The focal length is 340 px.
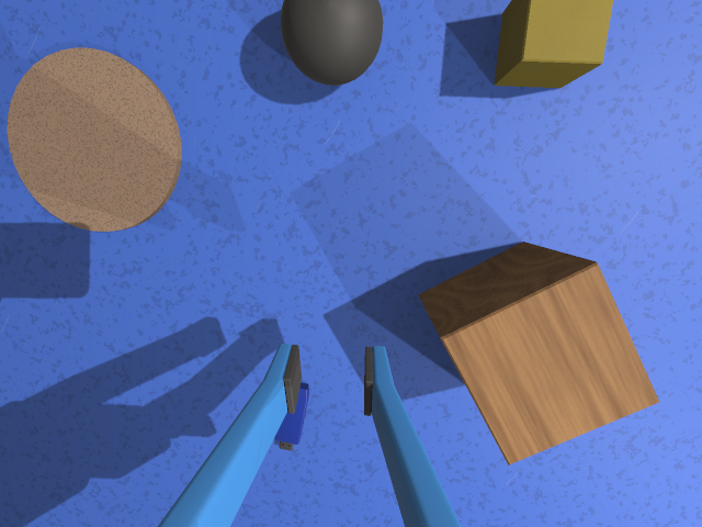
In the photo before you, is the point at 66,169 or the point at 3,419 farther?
the point at 3,419

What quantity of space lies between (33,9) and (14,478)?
27.6 cm

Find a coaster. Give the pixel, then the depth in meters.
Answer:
(93, 139), 0.177 meters

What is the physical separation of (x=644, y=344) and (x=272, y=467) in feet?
0.73

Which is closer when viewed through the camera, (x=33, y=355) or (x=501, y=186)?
(x=501, y=186)

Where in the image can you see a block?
(551,41)

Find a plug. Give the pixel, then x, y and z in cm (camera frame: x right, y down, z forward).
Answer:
[294, 422], at (-3.2, 9.0, 19.7)

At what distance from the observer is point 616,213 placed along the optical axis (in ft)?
0.57

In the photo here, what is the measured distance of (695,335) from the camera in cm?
18.3

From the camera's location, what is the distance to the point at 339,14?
126mm

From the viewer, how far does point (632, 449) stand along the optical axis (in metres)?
0.20

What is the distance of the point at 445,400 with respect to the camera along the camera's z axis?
0.649 feet

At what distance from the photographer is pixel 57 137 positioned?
0.18m

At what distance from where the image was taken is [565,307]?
0.12 m

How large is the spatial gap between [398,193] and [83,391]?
0.22m

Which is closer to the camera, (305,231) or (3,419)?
(305,231)

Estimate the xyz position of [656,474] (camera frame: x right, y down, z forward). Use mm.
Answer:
(177, 122, 200)

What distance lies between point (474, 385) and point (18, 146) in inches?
9.82

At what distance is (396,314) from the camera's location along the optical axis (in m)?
0.19

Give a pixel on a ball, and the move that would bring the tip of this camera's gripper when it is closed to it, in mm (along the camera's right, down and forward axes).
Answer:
[331,37], offset (0, -122, 1)

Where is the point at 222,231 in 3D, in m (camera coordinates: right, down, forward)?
(-0.070, -0.017, 0.186)
